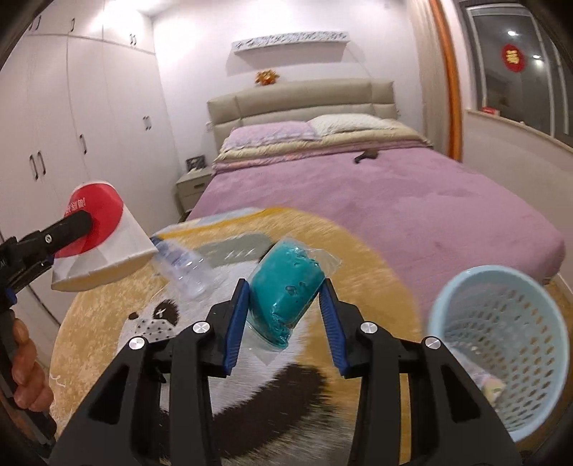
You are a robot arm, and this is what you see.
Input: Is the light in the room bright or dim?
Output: Bright
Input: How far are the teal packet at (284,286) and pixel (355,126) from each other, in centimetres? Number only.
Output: 176.2
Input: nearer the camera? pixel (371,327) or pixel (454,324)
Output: pixel (371,327)
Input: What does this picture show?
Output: A black gripper holds a shiny teal item above a wooden surface in a bedroom, with a bed behind it and a round pale container to the right.
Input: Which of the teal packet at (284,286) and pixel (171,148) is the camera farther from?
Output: pixel (171,148)
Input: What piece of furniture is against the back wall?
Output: A bed
